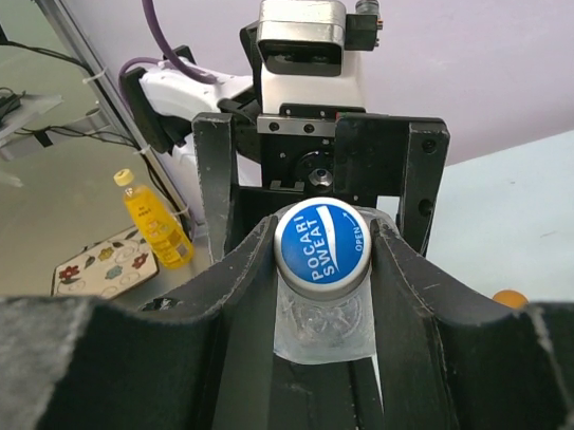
* **the large bottle near (161, 229) width, estimated (cm):** 6.0
* **distance camera to the large bottle near (161, 229) (cm):** 77.7
* **the white-capped bottle near (322, 239) observed depth (cm):** 12.2
